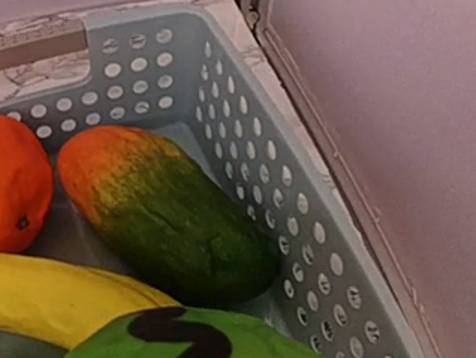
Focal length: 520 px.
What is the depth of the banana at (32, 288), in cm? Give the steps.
True span: about 2.9 cm
Edge pixels: (24, 334), (39, 257)
Span in pixels = sqrt((39 - 24)^2 + (334 - 257)^2) = 78 px
Depth = focal length * true span / span in pixels = 520 * 2.9 / 78 = 19.3 cm
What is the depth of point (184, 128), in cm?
31.4
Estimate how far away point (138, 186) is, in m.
0.23
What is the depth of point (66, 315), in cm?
17.8
